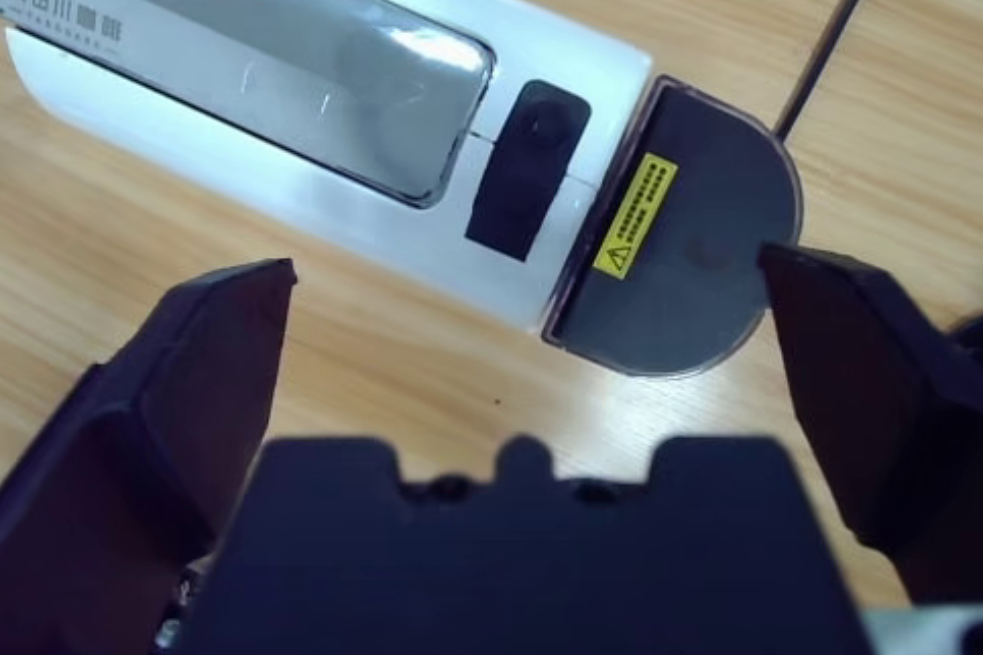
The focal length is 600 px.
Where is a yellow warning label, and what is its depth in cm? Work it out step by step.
Location: (656, 173)
Opposite edges: (608, 272), (662, 158)
Apparent size = √((662 - 608)² + (272 - 158)²) = 126 px
Real size ≈ 4.5 cm
Depth = focal length · real size / apparent size = 600 · 4.5 / 126 = 21.4 cm
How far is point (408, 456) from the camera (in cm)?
40.7
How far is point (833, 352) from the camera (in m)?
0.094
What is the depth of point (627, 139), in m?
0.216
